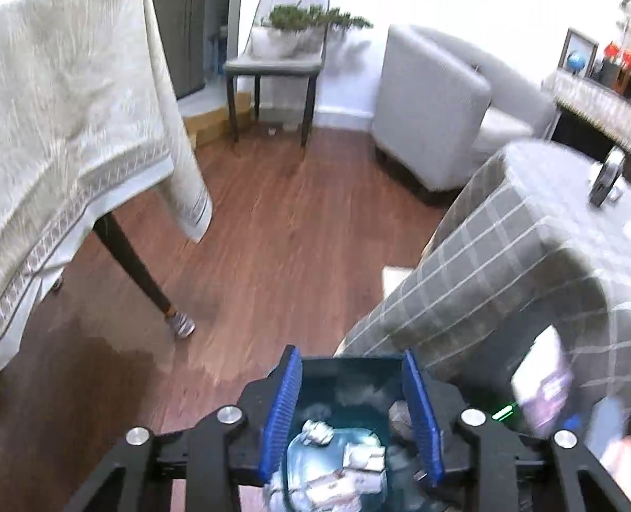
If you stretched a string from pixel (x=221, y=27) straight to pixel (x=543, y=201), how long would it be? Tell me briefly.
Approximately 2.940 meters.
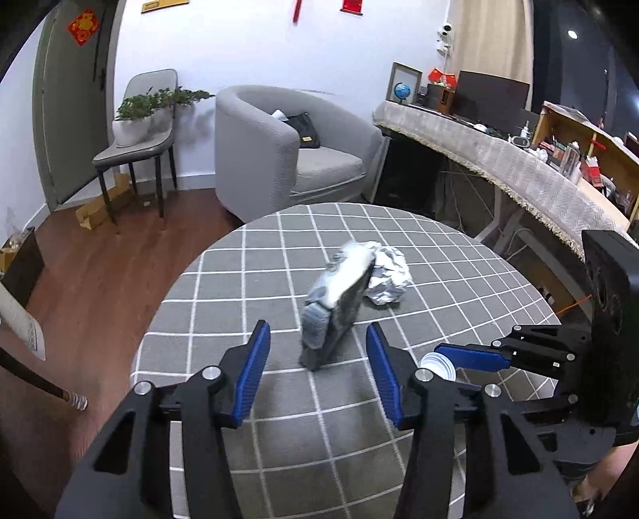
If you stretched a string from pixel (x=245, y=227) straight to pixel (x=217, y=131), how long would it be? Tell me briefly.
Approximately 0.880 meters.
